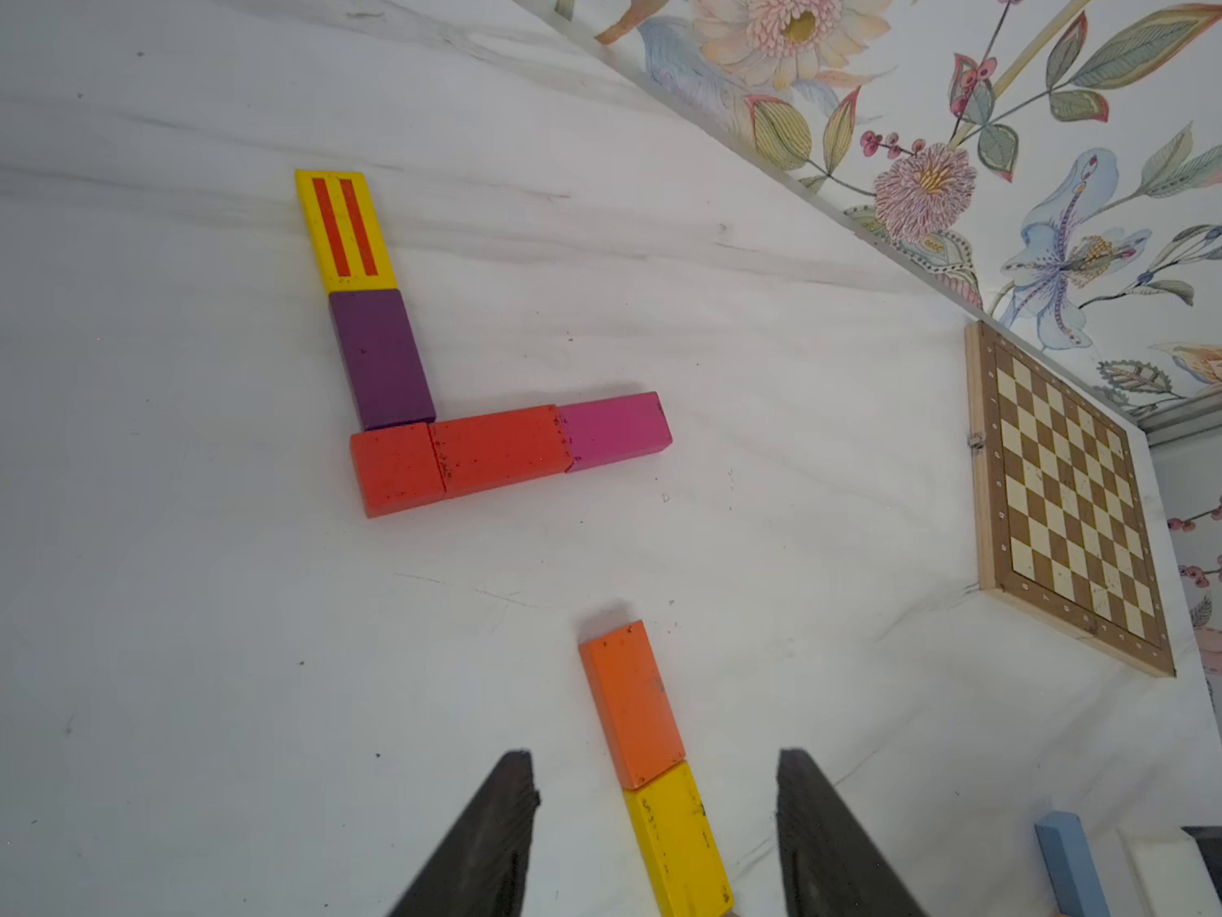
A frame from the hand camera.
> Wider than 2 inches? I mean the orange block at (618,658). Answer in JSON.
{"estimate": false}
> Measured side to side, is the magenta block at (612,427) larger than 0.5 inches? Answer in JSON.
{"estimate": true}
> How long is the purple block at (379,349) in reality, in inches? Round it. Answer in JSON.
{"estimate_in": 2}
> Which is closer to where the photo was taken from, the magenta block at (612,427) or the purple block at (379,349)? Answer in JSON.
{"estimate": "purple block"}
